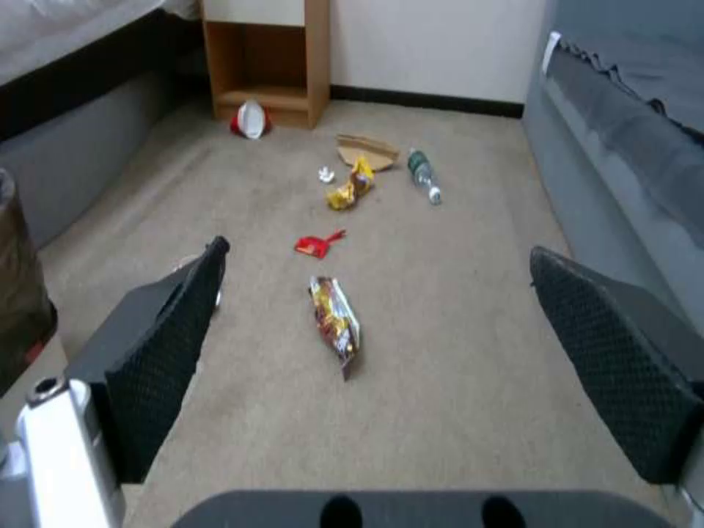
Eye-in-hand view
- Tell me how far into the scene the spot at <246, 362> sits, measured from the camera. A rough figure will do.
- 0.60 meters.
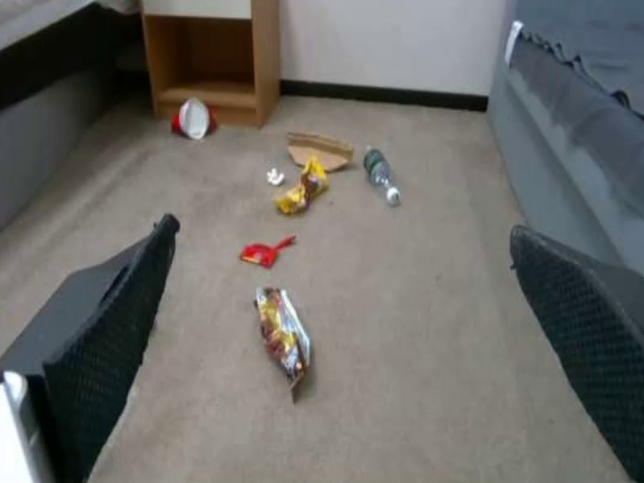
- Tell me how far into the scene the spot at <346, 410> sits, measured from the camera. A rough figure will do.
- 0.57 meters.
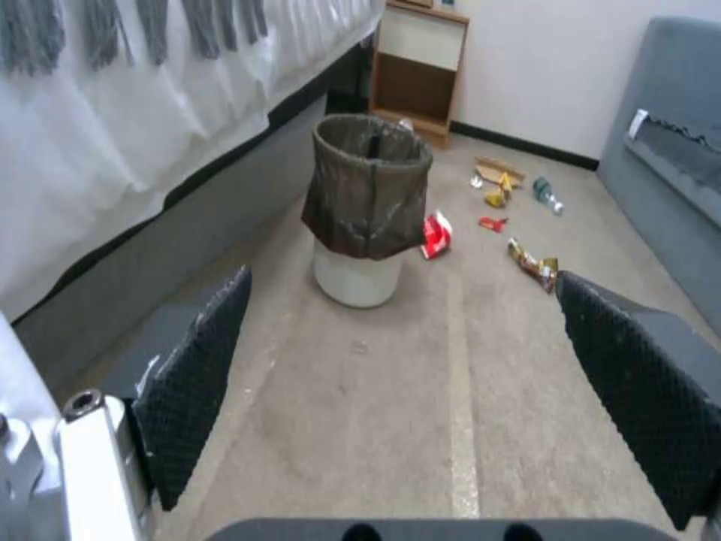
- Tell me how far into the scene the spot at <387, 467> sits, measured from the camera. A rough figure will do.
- 0.54 meters.
